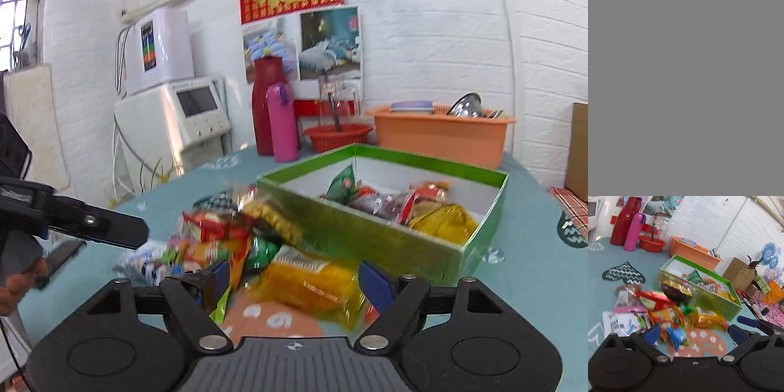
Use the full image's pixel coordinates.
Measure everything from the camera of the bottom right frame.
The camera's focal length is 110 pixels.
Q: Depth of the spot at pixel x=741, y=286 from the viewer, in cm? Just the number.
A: 98.1
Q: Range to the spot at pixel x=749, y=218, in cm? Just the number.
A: 69.9
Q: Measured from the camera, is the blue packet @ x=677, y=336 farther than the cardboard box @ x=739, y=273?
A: No
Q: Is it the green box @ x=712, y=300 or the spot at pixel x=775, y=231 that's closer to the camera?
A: green box @ x=712, y=300
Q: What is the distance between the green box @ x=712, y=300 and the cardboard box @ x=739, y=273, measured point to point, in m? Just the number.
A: 0.706
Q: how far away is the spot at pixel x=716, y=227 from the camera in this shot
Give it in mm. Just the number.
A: 724
